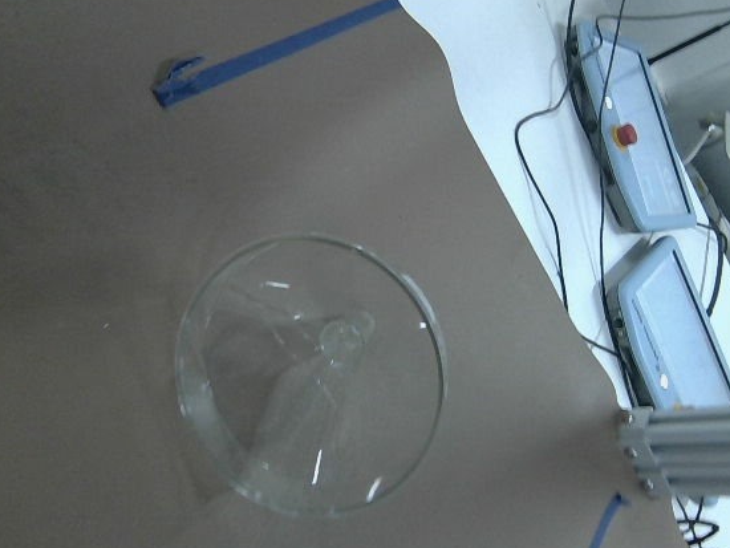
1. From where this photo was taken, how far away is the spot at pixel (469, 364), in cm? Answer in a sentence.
In this image, the depth of the spot at pixel (469, 364) is roughly 40.7 cm.
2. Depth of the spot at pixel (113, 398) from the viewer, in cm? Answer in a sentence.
Seen from the camera, the spot at pixel (113, 398) lies at a depth of 25.3 cm.
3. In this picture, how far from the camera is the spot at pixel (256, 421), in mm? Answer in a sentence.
The range from the camera to the spot at pixel (256, 421) is 293 mm.
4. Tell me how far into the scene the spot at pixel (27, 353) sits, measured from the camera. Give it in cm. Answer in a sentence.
Measured from the camera, the spot at pixel (27, 353) is 23.6 cm away.
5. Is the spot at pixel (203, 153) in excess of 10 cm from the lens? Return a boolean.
true
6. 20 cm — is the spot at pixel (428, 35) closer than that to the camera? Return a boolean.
false
